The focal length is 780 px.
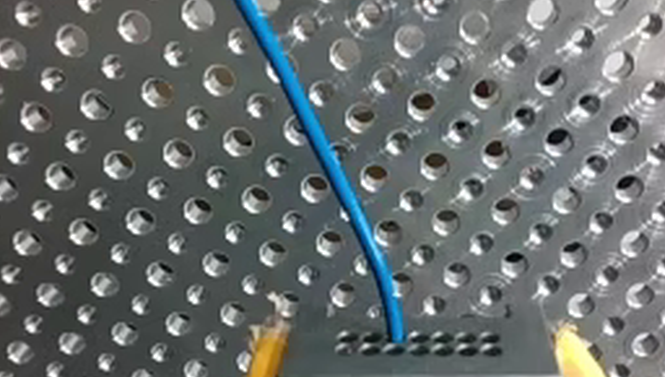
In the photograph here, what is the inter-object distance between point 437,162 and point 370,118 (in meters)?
0.027

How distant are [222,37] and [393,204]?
0.074 meters

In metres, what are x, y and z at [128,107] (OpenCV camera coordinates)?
(-0.063, -0.025, 0.256)

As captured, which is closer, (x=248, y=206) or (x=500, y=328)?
(x=500, y=328)

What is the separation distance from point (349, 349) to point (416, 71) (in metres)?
0.140

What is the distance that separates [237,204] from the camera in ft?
0.865

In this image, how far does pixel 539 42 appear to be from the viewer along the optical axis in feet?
0.773

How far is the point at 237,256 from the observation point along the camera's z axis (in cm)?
27.0

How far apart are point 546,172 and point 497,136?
0.067 feet

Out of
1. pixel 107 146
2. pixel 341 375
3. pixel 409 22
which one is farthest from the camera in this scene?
pixel 107 146

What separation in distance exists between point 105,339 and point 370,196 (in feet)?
0.363

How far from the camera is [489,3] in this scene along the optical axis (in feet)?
0.766

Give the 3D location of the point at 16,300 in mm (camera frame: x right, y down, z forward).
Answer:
(-110, 40, 284)

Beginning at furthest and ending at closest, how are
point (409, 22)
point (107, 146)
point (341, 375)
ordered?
point (107, 146)
point (409, 22)
point (341, 375)

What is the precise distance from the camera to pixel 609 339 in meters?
0.267

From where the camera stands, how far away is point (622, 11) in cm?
23.0

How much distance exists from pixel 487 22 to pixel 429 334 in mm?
139

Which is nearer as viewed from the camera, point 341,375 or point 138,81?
point 341,375

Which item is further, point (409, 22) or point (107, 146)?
point (107, 146)

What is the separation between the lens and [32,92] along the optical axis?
0.258 meters

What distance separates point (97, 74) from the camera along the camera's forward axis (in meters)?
0.253

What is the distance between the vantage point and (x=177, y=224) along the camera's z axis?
0.268 meters

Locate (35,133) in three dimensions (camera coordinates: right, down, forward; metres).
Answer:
(-0.094, -0.017, 0.262)
